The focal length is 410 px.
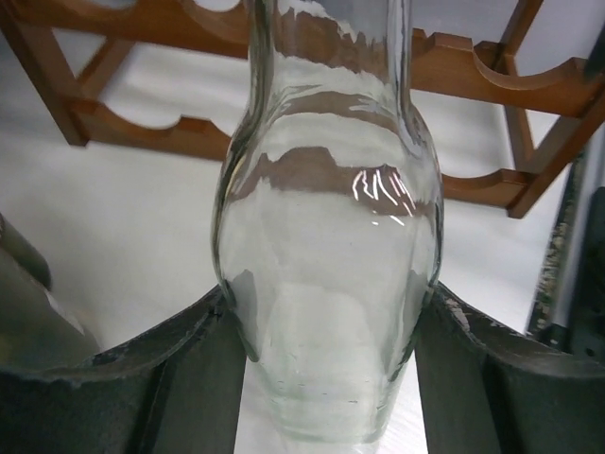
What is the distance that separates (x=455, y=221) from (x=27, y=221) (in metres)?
0.36

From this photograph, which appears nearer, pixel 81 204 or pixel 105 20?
pixel 105 20

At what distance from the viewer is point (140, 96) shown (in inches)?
17.31

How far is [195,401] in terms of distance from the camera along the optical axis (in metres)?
0.08

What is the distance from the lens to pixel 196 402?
0.265 feet

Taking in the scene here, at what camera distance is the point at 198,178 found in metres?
0.38

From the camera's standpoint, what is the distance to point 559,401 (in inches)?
1.77

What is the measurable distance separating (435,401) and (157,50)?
50.0 centimetres

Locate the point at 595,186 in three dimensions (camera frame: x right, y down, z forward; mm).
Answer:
(307, -42, 401)

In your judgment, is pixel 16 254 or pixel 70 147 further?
pixel 70 147

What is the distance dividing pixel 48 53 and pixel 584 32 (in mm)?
574

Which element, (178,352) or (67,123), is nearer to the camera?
(178,352)

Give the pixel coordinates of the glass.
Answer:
(327, 256)

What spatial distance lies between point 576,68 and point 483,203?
0.482 ft

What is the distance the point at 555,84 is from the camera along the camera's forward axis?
265 millimetres

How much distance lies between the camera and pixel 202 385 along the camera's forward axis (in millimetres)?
85

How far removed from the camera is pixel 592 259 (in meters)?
0.33

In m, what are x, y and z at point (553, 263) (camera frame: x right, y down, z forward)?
(0.225, 0.033, 0.346)
